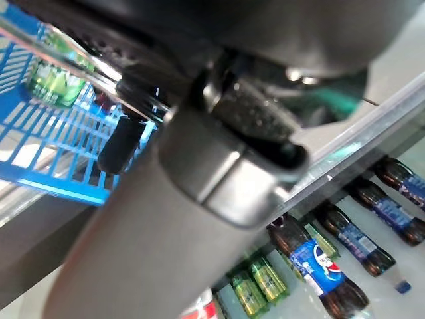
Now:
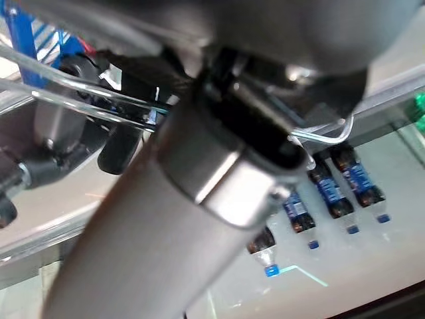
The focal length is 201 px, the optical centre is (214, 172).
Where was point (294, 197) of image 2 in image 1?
[355, 232]
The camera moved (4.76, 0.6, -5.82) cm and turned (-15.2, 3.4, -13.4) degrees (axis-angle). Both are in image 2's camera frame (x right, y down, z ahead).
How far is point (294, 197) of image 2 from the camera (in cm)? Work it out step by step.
Match in image 1: (355, 232)
Lens distortion: small
Corrected for the turn = (355, 232) rotated by (15.2, -3.4, 13.4) degrees = (320, 203)
Parallax in x = 320 - 294 = 26 px
Pixels from centre = 320 - 214 = 106 px
Depth = (focal length × move right - pixels from centre × move ahead) / parallax = (201 × 4.76 - 106 × (-5.82)) / 26 = (956.76 - (-616.92)) / 26 = 1573.68 / 26 = 60.5 cm
